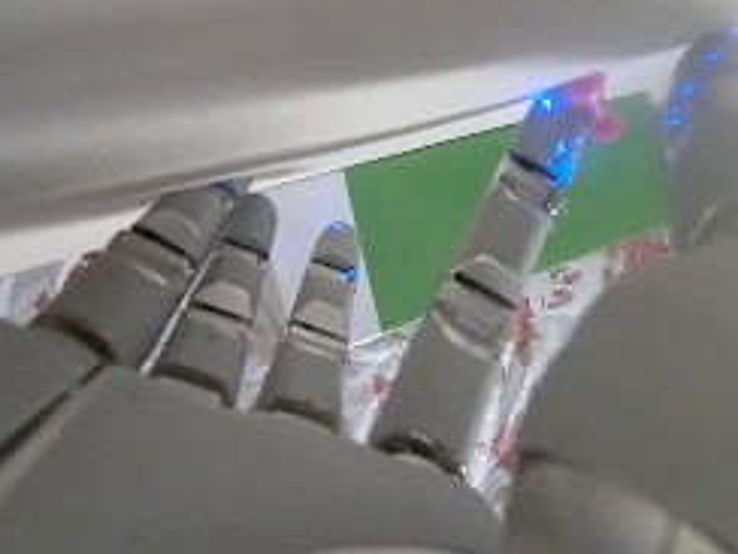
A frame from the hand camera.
measured depth of the spot at (288, 519) = 2.5 inches.
distance the spot at (606, 189) to the spot at (452, 331) = 9.0 inches.
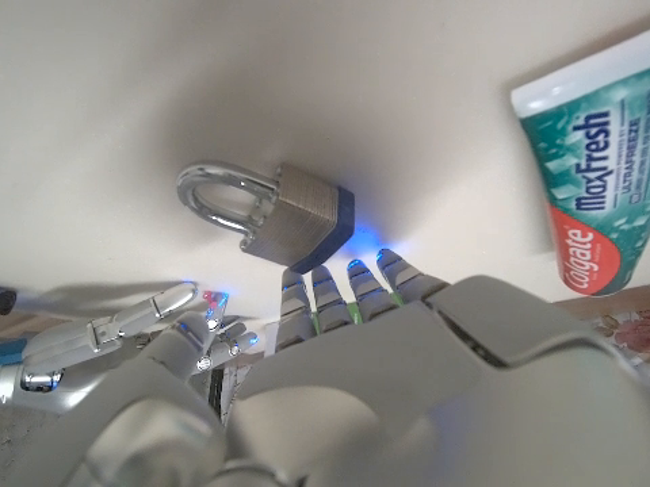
measured depth of the padlock at (268, 217) = 4.8 inches.
distance the spot at (584, 280) to the padlock at (268, 217) = 7.3 inches.
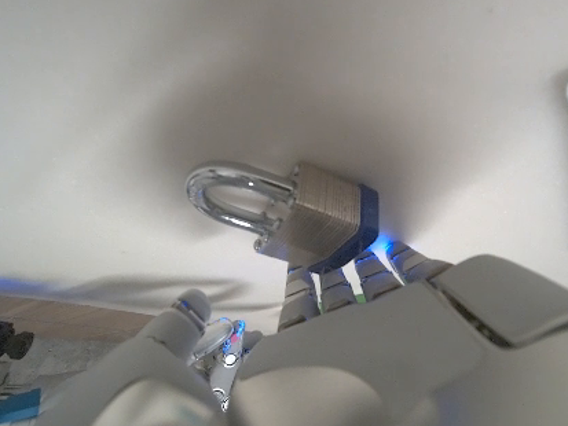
measured depth of the spot at (84, 362) = 29.3 inches.
distance the spot at (118, 197) to the shiny metal padlock at (290, 213) = 3.2 inches.
